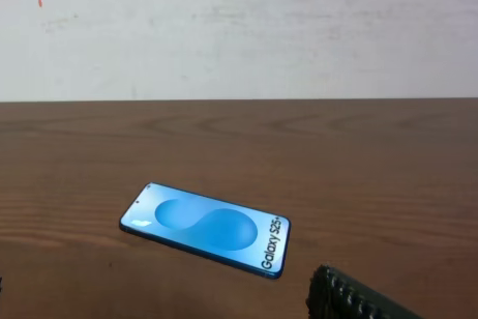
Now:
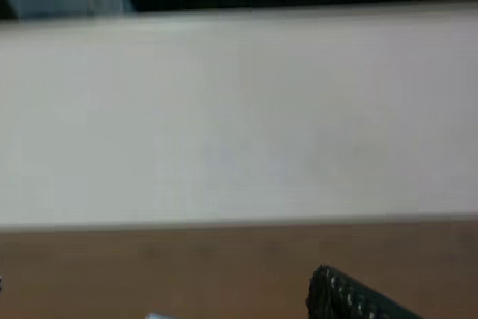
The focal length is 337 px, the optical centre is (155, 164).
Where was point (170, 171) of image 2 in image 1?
[172, 39]
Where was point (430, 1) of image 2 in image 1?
out of view
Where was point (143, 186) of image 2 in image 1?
[141, 57]
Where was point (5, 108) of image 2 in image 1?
out of view
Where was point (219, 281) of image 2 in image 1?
[221, 155]
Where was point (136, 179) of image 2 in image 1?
[133, 49]
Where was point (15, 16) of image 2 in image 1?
out of view
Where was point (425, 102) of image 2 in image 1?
out of view
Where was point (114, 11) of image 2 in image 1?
out of view
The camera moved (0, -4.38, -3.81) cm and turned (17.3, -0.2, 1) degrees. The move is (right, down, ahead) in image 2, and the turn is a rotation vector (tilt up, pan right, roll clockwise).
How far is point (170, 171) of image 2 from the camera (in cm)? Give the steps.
Same point in image 1: (172, 39)
Lens distortion: small
Corrected for the turn = (172, 39) rotated by (-17.3, 0.2, -1) degrees = (171, 146)
Disparity in y = 146 - 171 = -25 px
Pixels from centre = 146 - 164 = -18 px
Depth = (focal length × move down - pixels from centre × move ahead) / disparity = (337 × (-4.38) - (-18) × (-3.81)) / (-25) = (-1476.06 - 68.58) / (-25) = -1544.64 / (-25) = 61.8 cm
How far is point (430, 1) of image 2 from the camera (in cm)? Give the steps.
Same point in image 1: out of view, so can't triangulate
Estimated depth ≈ 54.3 cm
